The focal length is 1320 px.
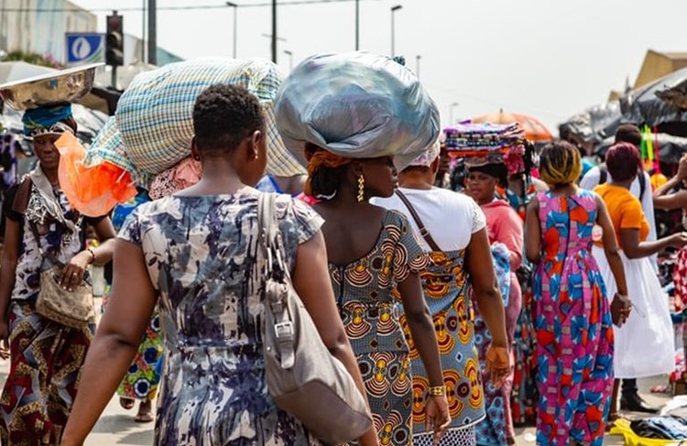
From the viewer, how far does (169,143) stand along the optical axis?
498cm

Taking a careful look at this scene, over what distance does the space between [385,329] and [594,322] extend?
10.9ft

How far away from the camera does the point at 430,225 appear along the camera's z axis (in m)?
5.42

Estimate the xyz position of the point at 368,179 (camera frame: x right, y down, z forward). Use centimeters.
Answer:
(9, -15, 454)

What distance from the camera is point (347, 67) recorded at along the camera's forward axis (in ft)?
14.9

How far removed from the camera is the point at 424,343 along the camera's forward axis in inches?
181

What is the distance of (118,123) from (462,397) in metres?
1.78

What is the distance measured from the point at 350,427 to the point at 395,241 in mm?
1212

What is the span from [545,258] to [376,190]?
125 inches

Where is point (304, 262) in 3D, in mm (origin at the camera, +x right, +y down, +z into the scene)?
(-102, 103, 3457)

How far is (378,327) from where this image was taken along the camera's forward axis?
14.7 ft

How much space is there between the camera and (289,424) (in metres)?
3.38

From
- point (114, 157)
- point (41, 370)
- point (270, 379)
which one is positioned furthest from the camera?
point (41, 370)

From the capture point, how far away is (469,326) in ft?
18.4

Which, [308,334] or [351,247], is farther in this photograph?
[351,247]

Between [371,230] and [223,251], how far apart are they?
3.80 feet

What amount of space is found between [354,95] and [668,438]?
4029 mm

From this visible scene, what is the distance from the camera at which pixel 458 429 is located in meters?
5.43

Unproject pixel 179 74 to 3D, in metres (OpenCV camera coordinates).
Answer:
(-0.63, -0.57, 5.03)

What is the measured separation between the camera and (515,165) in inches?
304

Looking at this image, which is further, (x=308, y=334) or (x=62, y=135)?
(x=62, y=135)

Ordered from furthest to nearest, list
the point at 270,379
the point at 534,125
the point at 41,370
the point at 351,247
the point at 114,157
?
1. the point at 534,125
2. the point at 41,370
3. the point at 114,157
4. the point at 351,247
5. the point at 270,379
